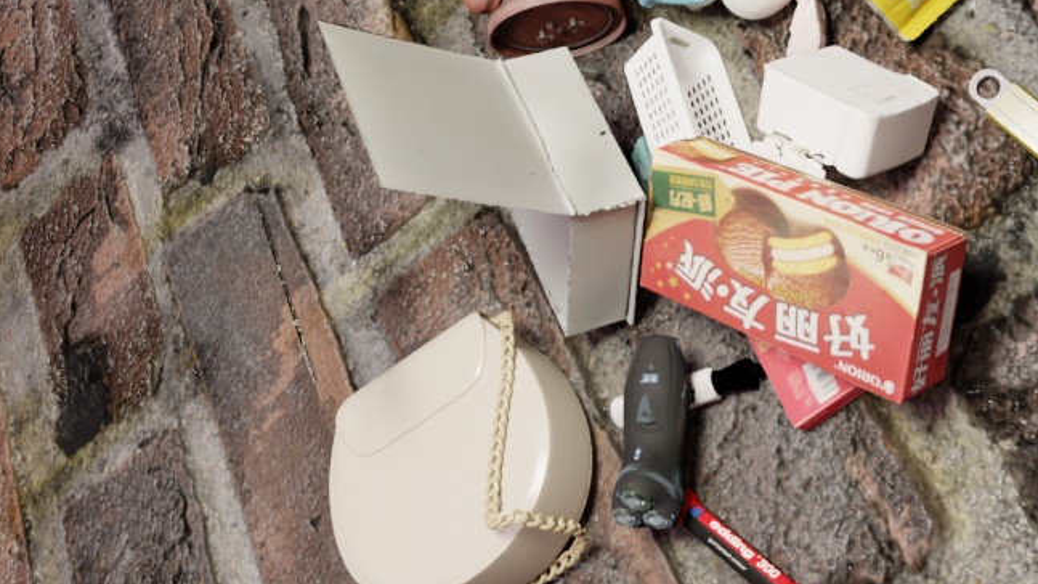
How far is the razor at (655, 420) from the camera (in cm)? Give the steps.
Edge pixels: (654, 334), (647, 528)
Physical span across the line of sight ≈ 14.2 cm
Span in pixels = √((654 - 647)² + (528 - 334)²) = 194 px
Focal length ≈ 1470 px
Distance from the camera = focal length · physical span / span in pixels = 1470 · 14.2 / 194 = 107.6 cm
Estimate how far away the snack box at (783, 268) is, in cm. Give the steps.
Edge pixels: (647, 211), (952, 330)
Physical span across the line of sight ≈ 23.1 cm
Span in pixels = √((952 - 647)² + (330 - 211)²) = 327 px
Distance from the camera = focal length · physical span / span in pixels = 1470 · 23.1 / 327 = 103.8 cm
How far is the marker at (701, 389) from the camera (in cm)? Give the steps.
Edge pixels: (610, 417), (760, 369)
Physical span across the line of sight ≈ 12.0 cm
Span in pixels = √((760 - 610)² + (417 - 369)²) = 157 px
Distance from the camera = focal length · physical span / span in pixels = 1470 · 12.0 / 157 = 112.4 cm
